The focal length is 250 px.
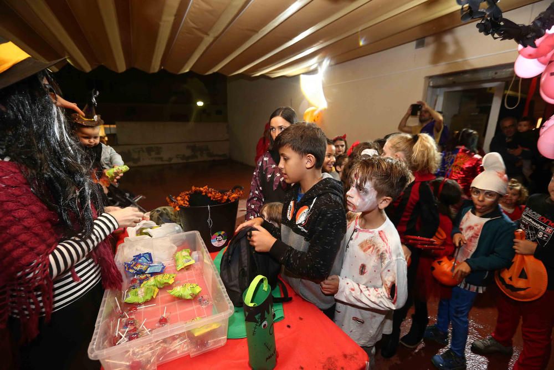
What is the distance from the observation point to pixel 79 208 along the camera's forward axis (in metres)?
1.06

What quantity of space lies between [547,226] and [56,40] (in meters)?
6.49

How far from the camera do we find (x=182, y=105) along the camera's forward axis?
11.7 metres

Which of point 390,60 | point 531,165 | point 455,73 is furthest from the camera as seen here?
point 390,60

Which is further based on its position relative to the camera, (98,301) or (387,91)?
(387,91)

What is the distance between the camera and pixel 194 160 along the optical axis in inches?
477

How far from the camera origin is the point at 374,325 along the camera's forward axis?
4.50 feet

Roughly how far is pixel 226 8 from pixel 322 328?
145 inches

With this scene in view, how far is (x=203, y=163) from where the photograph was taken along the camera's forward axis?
11445mm

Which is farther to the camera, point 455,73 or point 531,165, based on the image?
point 455,73

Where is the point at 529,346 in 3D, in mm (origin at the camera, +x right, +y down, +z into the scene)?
(1661, 1059, 1632)

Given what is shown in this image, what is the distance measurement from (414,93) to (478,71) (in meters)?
0.85

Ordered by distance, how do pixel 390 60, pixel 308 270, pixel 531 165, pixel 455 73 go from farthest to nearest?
pixel 390 60 > pixel 455 73 > pixel 531 165 > pixel 308 270

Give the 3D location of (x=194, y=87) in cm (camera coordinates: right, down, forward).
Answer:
(-395, -465, 1184)

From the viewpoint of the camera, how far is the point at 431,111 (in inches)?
131

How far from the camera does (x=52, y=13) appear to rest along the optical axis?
3213mm

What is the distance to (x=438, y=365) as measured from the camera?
1830 millimetres

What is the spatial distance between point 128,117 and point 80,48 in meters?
6.63

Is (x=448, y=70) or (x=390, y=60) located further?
(x=390, y=60)

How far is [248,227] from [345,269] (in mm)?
604

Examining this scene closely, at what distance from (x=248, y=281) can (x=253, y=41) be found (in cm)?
444

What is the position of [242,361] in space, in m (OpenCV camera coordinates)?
(-0.13, 0.66, 0.93)

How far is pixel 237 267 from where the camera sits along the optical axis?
118cm
